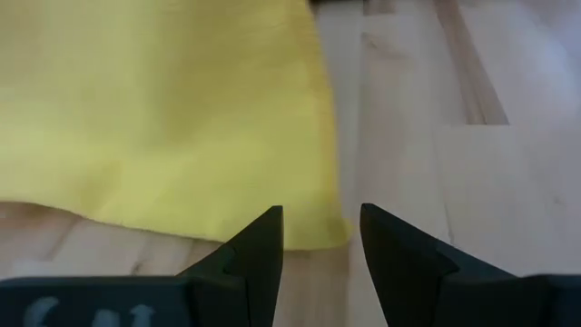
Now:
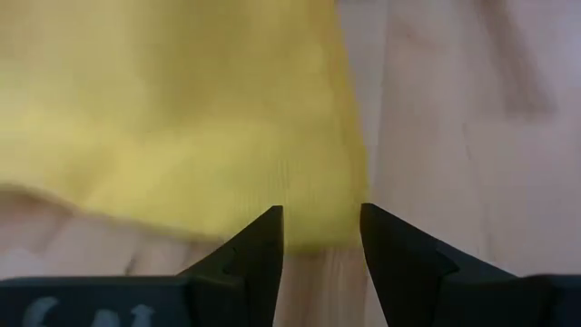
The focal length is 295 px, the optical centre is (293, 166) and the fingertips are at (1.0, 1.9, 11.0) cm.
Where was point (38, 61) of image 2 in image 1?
[39, 78]
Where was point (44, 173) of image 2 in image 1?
[50, 189]
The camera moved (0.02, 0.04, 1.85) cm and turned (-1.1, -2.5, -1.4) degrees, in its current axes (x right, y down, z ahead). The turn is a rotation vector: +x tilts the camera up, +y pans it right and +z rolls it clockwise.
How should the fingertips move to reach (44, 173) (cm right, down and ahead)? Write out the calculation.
Match in image 1: (50, 189)
Lens distortion: small
With the camera's turn undone = (50, 189) rotated by (1.1, 2.5, 1.4) degrees = (71, 177)
Shift in x = 71 - 44 = 27 px
Pixels from centre = 71 - 293 = -222 px
Depth = (focal length · move right - pixels from centre · move ahead) / shift = (295 · 0.02 - (-222) · 1.85) / 27 = (5.9 - (-410.7)) / 27 = 416.6 / 27 = 15.4 cm
Right of the camera ≈ -13.2 cm
Down from the camera ≈ 0.4 cm
Offset = (right, down, depth) - fingertips = (-13.2, 0.4, 15.4) - (1.0, 1.9, 11.0) = (-14.2, -1.5, 4.4) cm
Between the fingers? no
